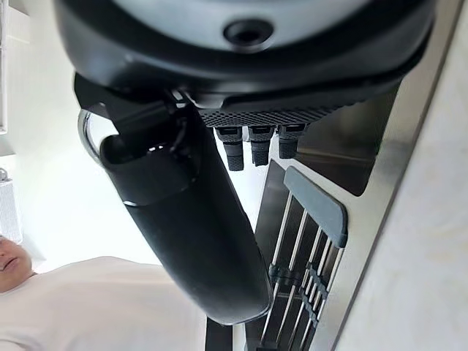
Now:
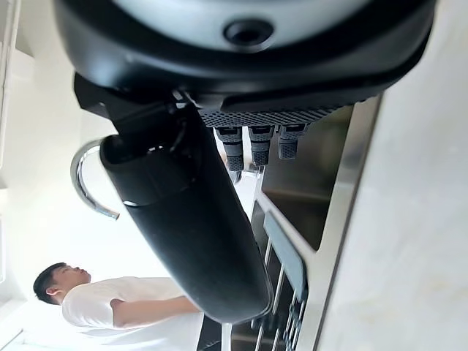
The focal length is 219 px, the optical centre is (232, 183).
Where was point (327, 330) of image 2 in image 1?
[372, 273]
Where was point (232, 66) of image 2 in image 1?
on the gripper
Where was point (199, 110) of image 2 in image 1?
on the gripper
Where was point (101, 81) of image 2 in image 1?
on the gripper
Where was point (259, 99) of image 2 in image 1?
on the gripper
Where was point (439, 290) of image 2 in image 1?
out of view
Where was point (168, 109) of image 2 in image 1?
on the gripper
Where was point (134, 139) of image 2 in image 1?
on the gripper
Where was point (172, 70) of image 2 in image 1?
on the gripper
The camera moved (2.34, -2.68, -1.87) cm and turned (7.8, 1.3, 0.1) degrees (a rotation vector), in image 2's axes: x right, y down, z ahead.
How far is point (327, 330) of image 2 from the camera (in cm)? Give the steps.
Same point in image 1: (372, 273)
Lens distortion: small
Without the rotation = (372, 273) rotated by (-7.8, -1.3, -0.1) degrees = (375, 308)
Shift in x = 375 - 327 = 48 px
Pixels from centre = 375 - 232 = 143 px
Depth = (focal length × move right - pixels from centre × move ahead) / shift = (219 × 2.34 - 143 × (-1.87)) / 48 = (512.46 - (-267.41)) / 48 = 779.87 / 48 = 16.2 cm
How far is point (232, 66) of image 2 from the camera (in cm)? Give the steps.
Same point in image 1: it moves with the camera, so can't triangulate
Depth by eye ≈ 4.7 cm
